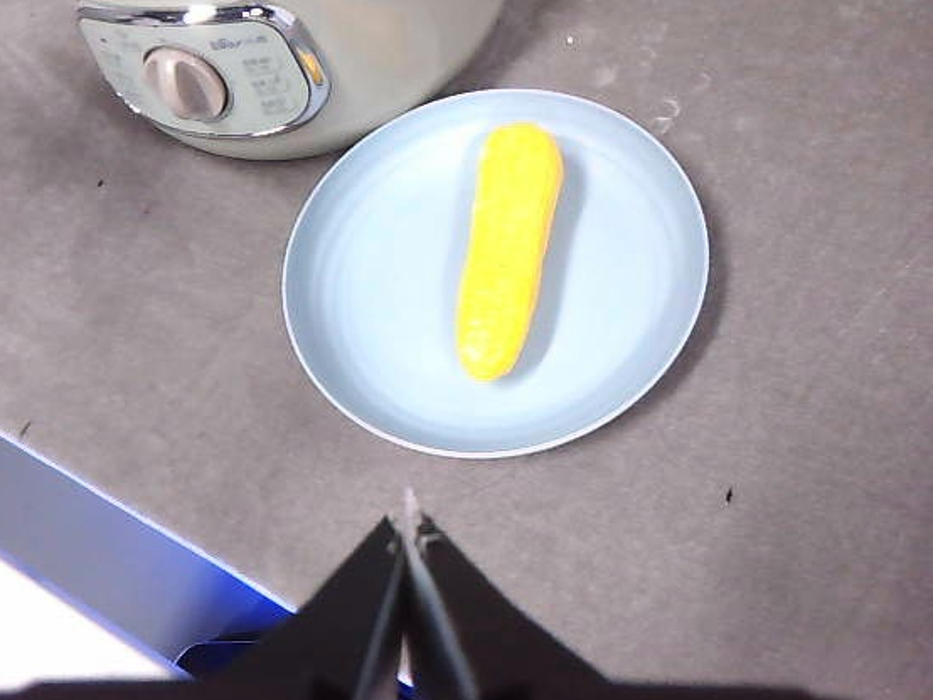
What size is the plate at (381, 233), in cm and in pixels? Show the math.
Actual size ≈ 20.0 cm
Edge pixels: (283, 273), (706, 273)
Size in the image = 706 − 283 = 423 px
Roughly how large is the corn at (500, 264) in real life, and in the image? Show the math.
Actual size ≈ 12.6 cm
Edge pixels: (477, 377), (530, 125)
Size in the image = √((530 − 477)² + (377 − 125)²) = 258 px
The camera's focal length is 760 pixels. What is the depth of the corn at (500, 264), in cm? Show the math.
Depth = focal length × actual size ÷ size in the image = 760 × 12.6 ÷ 258 = 37.1 cm
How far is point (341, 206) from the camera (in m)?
0.402
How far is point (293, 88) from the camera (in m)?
0.361
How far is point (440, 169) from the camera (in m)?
0.407
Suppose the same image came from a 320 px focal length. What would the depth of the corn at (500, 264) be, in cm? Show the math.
Depth = focal length × actual size ÷ size in the image = 320 × 12.6 ÷ 258 = 15.6 cm
